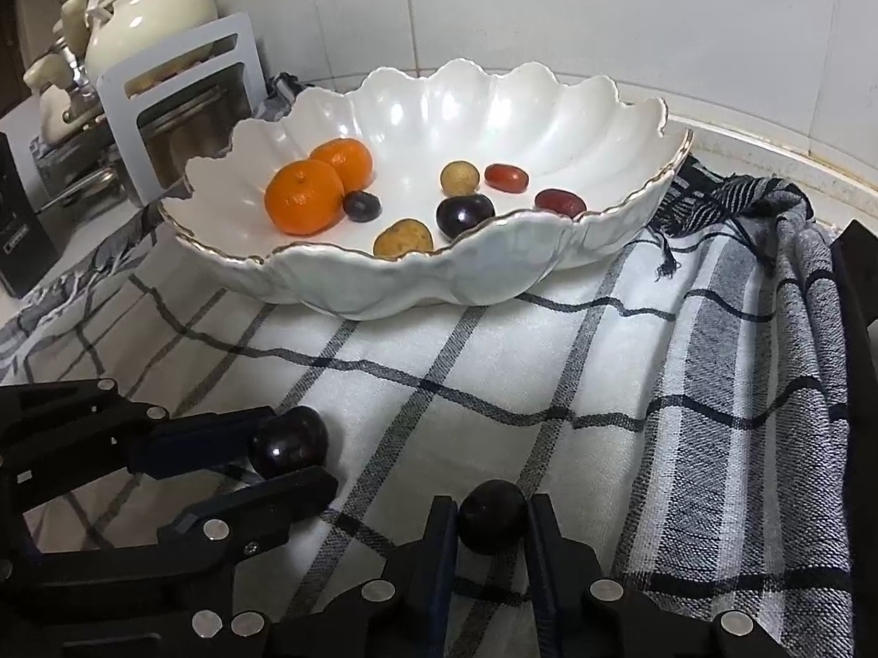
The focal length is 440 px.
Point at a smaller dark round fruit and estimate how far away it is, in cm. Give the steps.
Location: (493, 512)
Edge pixels: (490, 556), (494, 479)
Apparent size = √((494 - 490)² + (556 - 479)²) = 77 px
Actual size ≈ 2.2 cm
Distance from the camera = focal length · actual size / apparent size = 440 · 2.2 / 77 = 12.6 cm
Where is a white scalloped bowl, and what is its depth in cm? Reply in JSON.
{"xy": [597, 215], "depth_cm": 13.4}
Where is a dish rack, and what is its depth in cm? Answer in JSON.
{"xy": [187, 95], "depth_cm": 27.3}
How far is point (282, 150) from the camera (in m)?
0.25
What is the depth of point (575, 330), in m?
0.18
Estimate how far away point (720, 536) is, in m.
0.12
